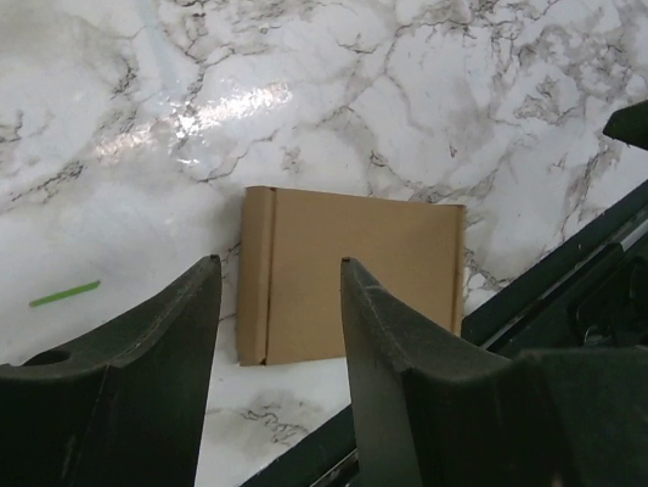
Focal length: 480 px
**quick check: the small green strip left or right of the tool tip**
left

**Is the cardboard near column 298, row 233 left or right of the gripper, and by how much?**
0.006 m right

